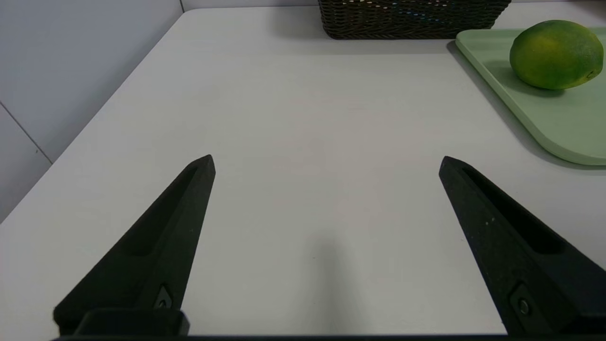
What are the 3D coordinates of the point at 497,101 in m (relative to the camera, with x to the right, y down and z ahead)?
(0.206, -0.075, 0.319)

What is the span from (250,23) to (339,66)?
21.1 centimetres

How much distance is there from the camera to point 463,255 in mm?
194

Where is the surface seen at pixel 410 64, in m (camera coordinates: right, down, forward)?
(0.136, -0.137, 0.383)

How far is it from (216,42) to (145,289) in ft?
1.477

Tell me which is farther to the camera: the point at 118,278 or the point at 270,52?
the point at 270,52

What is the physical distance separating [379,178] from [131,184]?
0.201 meters

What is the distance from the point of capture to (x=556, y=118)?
289 millimetres

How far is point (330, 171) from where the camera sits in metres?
0.251

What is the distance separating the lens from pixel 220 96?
34.0 cm

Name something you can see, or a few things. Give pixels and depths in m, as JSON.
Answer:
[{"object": "glossy dark-green lime", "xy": [556, 55], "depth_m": 0.292}]

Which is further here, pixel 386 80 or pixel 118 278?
pixel 386 80

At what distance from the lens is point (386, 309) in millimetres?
171

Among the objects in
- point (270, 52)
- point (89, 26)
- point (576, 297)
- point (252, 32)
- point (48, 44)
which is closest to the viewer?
point (576, 297)

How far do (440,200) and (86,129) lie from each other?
33.5 cm

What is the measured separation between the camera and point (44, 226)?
220mm

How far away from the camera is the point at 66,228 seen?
21.8 centimetres

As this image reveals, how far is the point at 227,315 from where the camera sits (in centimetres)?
17.2
